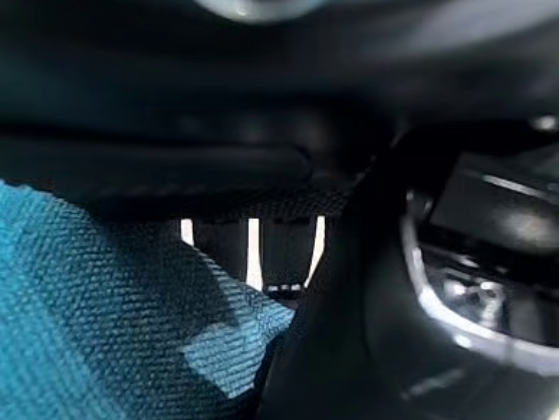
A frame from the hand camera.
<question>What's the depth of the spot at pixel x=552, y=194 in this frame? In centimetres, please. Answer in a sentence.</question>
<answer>The depth of the spot at pixel x=552, y=194 is 6.4 cm.</answer>
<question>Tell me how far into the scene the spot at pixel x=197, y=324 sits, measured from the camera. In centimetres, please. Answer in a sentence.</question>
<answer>The spot at pixel x=197, y=324 lies at roughly 9.0 cm from the camera.</answer>
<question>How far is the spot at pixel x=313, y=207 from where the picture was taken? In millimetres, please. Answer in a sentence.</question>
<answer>The spot at pixel x=313, y=207 appears at a camera distance of 88 mm.</answer>
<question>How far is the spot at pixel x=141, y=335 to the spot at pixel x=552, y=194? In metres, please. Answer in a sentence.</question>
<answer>Measured point to point, the spot at pixel x=141, y=335 and the spot at pixel x=552, y=194 are 0.075 m apart.</answer>
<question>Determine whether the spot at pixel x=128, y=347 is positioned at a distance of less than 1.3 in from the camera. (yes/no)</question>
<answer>no</answer>
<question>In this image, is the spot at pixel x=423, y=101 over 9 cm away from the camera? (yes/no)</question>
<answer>no</answer>
